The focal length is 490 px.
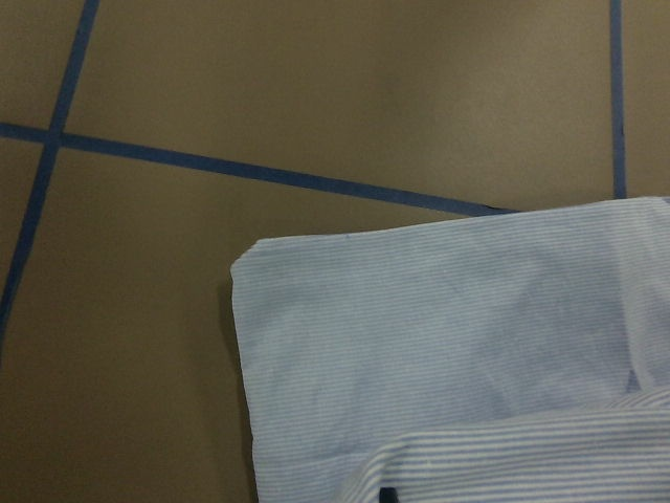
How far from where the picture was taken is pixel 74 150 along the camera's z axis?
0.322m

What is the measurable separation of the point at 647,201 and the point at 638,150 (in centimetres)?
4.6

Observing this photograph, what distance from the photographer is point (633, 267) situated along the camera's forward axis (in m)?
0.326

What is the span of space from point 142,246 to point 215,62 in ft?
0.460

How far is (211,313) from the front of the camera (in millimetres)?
308

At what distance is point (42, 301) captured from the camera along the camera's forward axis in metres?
0.300

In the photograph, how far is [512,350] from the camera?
30.8cm

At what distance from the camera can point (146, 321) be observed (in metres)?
0.304

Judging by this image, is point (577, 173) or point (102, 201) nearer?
point (102, 201)

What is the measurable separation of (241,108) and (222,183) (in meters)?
0.057

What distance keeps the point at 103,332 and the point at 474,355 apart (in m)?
0.230

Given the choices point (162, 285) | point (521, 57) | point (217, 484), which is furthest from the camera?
point (521, 57)

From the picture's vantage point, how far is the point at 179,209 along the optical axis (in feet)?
1.051

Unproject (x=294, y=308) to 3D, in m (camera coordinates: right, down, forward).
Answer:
(-0.025, 0.033, 0.296)

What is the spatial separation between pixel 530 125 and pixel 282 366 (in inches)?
9.78

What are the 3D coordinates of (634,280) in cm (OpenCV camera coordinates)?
(19.9, 1.7, 32.3)

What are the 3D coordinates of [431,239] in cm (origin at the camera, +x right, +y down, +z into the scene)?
(6.2, -1.0, 31.5)

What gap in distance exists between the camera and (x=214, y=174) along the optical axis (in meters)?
0.328

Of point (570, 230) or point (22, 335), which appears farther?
point (570, 230)

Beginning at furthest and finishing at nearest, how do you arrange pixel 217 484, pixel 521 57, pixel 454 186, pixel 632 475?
pixel 521 57
pixel 454 186
pixel 217 484
pixel 632 475

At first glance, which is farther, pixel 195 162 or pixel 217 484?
pixel 195 162

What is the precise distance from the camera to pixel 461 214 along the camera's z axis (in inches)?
13.33

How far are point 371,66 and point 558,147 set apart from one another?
150 millimetres
